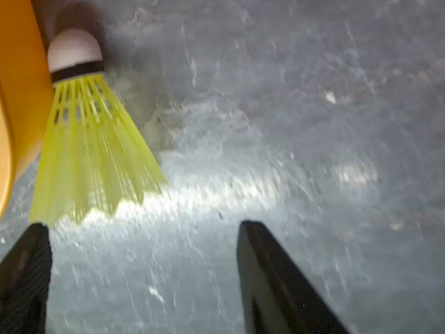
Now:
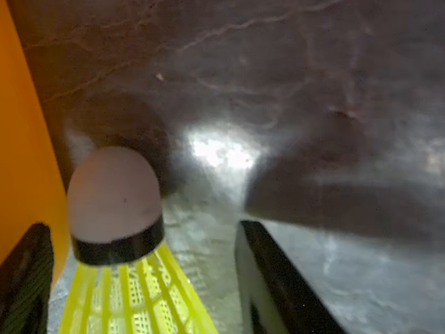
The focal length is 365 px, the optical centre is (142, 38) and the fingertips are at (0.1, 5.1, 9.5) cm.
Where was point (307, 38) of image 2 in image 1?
out of view
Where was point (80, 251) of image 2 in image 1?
[55, 76]
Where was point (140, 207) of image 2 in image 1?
[90, 47]
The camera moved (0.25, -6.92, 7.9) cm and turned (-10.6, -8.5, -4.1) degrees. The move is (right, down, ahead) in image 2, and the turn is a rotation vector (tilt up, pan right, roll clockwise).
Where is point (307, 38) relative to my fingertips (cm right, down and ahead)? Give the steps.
Match in image 1: out of view, so can't triangulate
Estimated depth ≈ 8.4 cm
Right of the camera = (x - centre x) · depth / focal length = (307 - 142) · 8.4 / 365 = 3.8 cm
Down from the camera = (y - centre y) · depth / focal length = (38 - 38) · 8.4 / 365 = 0.0 cm
From the fingertips = (right, down, depth) - fingertips = (3.8, 0.0, 8.4) - (0.1, 5.1, 9.5) = (3.7, -5.1, -1.1) cm
Is that point where the fingertips would close? no
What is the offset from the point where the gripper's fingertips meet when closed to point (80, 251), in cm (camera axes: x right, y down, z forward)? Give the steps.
Match in image 1: (55, 76)
Lens distortion: small
Corrected for the turn = (55, 76) rotated by (10.6, 8.5, 4.1) degrees = (111, 4)
Disparity in y = 4 - 251 = -247 px
Pixels from centre = 4 - 38 = -34 px
Depth = (focal length · move down - pixels from centre · move ahead) / disparity = (365 · (-6.92) - (-34) · 7.9) / (-247) = (-2525.8 - (-268.6)) / (-247) = -2257.2 / (-247) = 9.1 cm
Right of the camera ≈ -1.6 cm
Down from the camera ≈ 5.0 cm
From the fingertips = (right, down, depth) - fingertips = (-1.6, 5.0, 9.1) - (0.1, 5.1, 9.5) = (-1.7, -0.1, -0.4) cm
Is that point where the fingertips would close? yes
